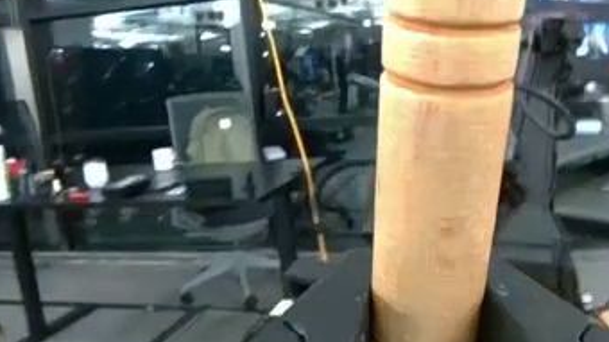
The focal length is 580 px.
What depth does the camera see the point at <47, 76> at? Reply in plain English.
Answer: Depth: 4.05 m.
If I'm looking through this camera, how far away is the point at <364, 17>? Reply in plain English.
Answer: The point at <364, 17> sits about 3.46 m away.
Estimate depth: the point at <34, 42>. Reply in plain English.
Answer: Somewhere near 4.04 m.
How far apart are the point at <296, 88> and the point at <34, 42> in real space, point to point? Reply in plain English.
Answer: Somewhere around 1.82 m.
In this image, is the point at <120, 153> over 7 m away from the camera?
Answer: No
